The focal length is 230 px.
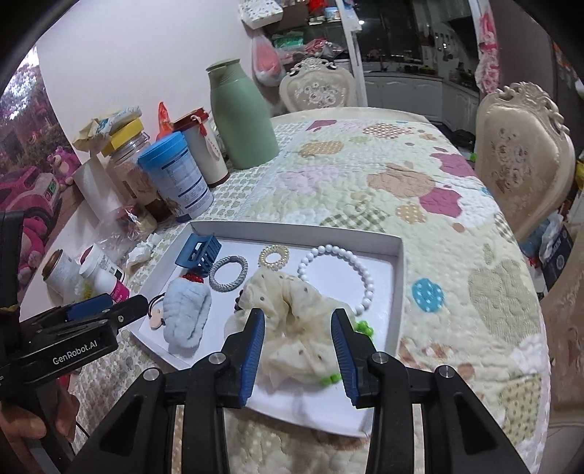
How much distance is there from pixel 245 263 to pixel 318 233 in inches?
4.16

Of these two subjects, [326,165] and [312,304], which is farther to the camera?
[326,165]

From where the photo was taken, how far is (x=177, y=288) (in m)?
0.244

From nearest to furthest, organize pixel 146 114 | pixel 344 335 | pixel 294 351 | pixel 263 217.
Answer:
pixel 344 335 → pixel 294 351 → pixel 263 217 → pixel 146 114

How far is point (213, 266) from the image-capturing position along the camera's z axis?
0.307 meters

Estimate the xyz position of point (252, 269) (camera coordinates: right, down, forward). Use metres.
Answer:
(-0.055, 0.015, 0.298)

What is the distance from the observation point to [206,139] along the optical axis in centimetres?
40.1

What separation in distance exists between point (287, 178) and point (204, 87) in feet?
2.385

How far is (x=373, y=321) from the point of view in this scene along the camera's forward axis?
21.5 cm

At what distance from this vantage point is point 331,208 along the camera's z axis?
1.140 feet

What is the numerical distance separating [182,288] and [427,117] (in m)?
3.660

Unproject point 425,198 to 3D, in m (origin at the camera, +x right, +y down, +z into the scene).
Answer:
(0.217, -0.097, 0.315)

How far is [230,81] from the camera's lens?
370 millimetres

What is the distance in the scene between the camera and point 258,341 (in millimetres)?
105

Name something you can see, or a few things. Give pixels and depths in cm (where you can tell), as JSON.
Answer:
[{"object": "white tray", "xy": [398, 277]}, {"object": "cream scrunchie", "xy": [292, 321], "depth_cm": 20.7}, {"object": "gold spiral tie", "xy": [274, 256]}, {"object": "white pearl bracelet", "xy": [350, 270]}]

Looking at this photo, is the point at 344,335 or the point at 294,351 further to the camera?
the point at 294,351

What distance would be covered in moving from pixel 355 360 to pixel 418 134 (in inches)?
25.17

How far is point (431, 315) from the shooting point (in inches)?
7.95
